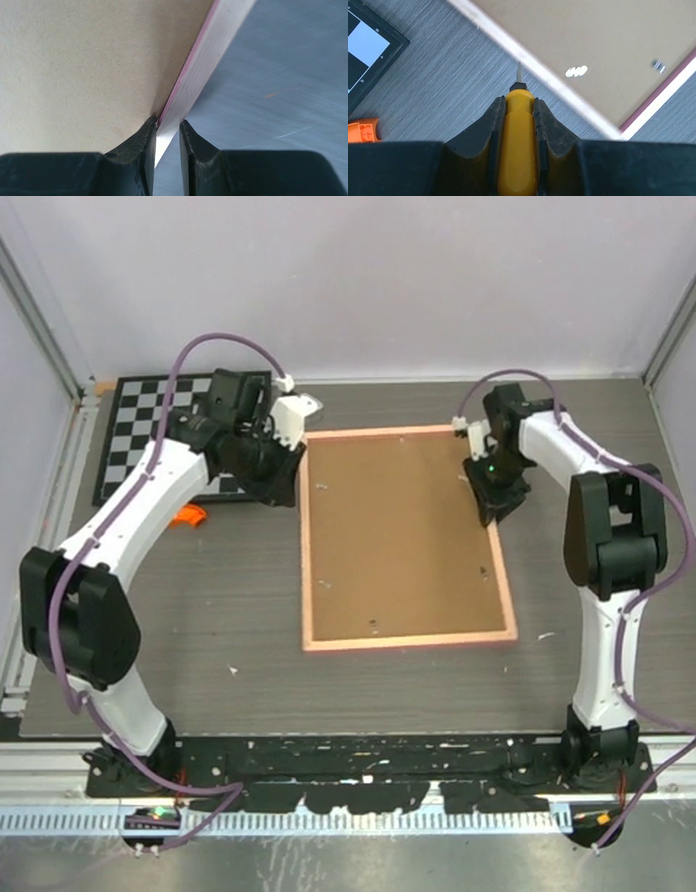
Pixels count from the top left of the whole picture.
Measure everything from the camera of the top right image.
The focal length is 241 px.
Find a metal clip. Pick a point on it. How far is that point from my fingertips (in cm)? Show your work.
Where the fingertips would meet: pixel (518, 102), depth ≈ 14.9 cm
Metal clip: pixel (576, 71), depth ≈ 30.3 cm
Forward = object depth - fingertip depth = 30.3 - 14.9 = 15.4 cm
Right of the fingertips ≈ 7.2 cm
Down from the fingertips ≈ -2.1 cm
Total distance = sqrt(forward^2 + right^2 + down^2) = sqrt(15.4^2 + 7.2^2 + (-2.1)^2) = 17.1 cm
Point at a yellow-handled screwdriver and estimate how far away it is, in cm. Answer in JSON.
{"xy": [519, 144], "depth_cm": 9.5}
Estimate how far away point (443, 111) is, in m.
0.304
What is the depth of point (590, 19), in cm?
29.1
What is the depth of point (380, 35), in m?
0.256
